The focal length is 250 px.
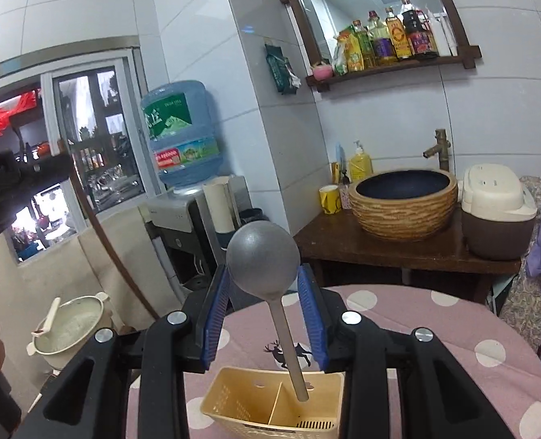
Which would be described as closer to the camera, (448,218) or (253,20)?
(448,218)

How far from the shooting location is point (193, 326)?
76 mm

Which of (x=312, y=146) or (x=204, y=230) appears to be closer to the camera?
(x=204, y=230)

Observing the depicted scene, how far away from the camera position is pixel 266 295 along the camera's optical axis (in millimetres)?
122

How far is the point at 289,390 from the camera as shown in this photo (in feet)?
0.804

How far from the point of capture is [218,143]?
0.976 m

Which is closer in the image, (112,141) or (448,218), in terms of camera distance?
(448,218)

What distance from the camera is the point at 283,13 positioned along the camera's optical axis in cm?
87.2

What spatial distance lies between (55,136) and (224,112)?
0.708m

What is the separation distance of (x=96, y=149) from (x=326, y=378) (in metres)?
1.173

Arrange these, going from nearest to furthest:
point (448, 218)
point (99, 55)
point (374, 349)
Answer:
point (374, 349)
point (448, 218)
point (99, 55)

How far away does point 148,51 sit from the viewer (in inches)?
35.36

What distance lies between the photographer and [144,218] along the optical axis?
984 mm

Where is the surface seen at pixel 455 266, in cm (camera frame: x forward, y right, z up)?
(51.9, 49.2, -13.0)

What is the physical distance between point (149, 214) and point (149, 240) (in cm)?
11.3

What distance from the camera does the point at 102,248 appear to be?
33.02 inches

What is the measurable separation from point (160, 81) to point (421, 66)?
3.788ft

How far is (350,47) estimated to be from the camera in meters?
0.771

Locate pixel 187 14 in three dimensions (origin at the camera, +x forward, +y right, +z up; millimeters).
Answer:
(763, -358, 891)

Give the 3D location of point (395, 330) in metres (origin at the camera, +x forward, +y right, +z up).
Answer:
(0.408, 0.243, -0.217)

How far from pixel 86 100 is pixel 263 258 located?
1189 millimetres

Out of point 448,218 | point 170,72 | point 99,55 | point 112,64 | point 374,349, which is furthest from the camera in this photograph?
point 170,72

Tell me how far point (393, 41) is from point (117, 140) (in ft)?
4.060
